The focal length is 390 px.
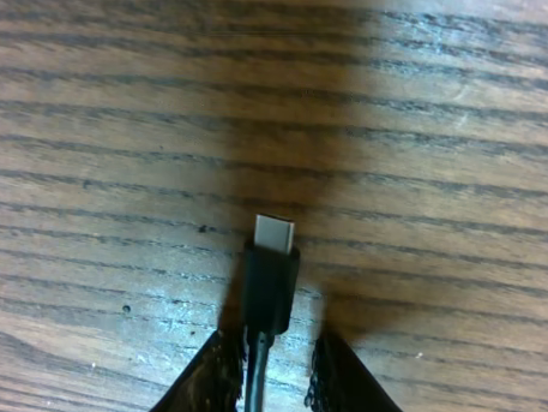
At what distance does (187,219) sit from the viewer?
0.086 metres

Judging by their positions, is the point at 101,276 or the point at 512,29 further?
the point at 101,276

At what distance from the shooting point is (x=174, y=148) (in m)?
0.081

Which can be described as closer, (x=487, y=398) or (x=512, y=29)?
(x=512, y=29)

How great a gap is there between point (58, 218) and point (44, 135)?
0.019 metres

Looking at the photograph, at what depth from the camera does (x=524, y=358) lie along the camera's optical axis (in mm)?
94

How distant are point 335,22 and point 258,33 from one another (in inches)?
0.56

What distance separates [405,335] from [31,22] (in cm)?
10.4

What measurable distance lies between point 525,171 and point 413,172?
23 millimetres

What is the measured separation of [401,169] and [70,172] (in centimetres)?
7.0

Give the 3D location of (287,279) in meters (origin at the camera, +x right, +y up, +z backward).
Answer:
(0.003, -0.016, -0.087)

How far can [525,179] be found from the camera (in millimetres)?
78

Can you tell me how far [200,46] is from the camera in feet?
0.241

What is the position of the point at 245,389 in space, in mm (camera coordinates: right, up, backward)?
(-7, -48, -103)

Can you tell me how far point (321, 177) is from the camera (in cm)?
8.1

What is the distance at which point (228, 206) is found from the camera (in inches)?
3.33

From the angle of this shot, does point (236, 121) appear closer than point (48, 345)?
Yes

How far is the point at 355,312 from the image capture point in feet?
0.302

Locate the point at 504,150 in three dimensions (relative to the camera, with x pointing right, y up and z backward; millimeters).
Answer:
(46, 11, -76)

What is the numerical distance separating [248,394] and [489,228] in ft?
0.234

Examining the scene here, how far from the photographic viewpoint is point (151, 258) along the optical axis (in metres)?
0.090
